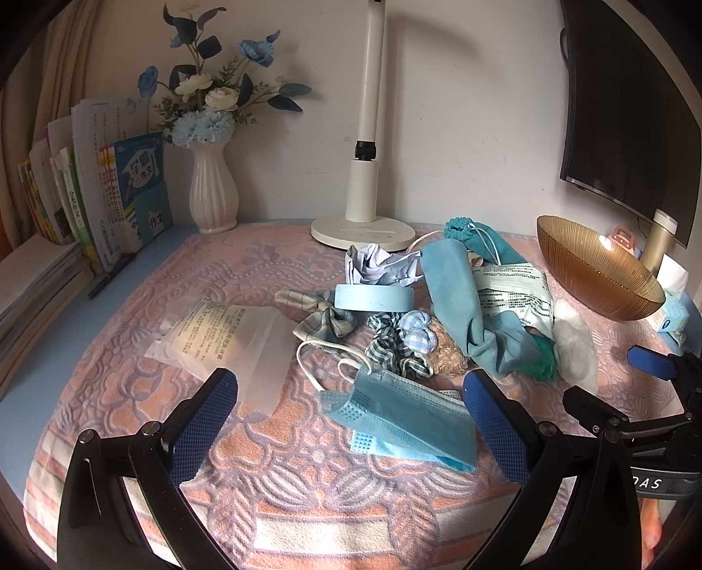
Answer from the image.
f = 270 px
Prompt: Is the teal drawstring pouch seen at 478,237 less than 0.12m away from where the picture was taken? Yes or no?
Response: No.

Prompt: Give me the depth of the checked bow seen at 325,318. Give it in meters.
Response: 0.223m.

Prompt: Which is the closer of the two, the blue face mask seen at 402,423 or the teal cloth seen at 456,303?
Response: The blue face mask.

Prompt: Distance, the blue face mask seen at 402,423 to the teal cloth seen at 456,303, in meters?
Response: 0.092m.

